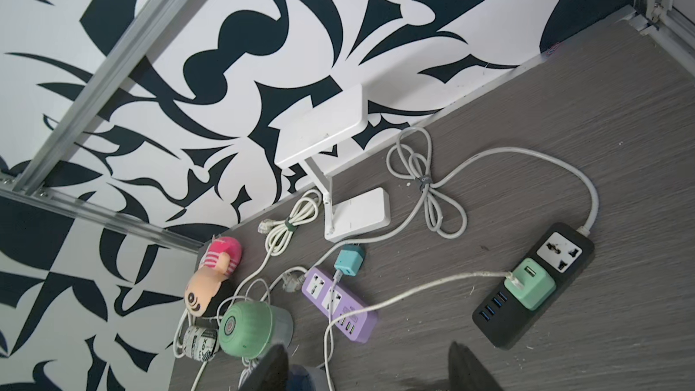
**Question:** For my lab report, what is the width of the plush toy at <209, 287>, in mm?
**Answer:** 93mm

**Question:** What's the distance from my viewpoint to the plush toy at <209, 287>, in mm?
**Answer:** 654mm

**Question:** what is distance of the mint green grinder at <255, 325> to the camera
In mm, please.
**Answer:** 495mm

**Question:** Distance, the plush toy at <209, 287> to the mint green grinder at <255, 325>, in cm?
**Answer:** 23.0cm

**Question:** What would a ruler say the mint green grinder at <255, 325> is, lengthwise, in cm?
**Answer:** 12.6cm

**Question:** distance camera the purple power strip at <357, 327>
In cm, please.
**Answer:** 45.7cm

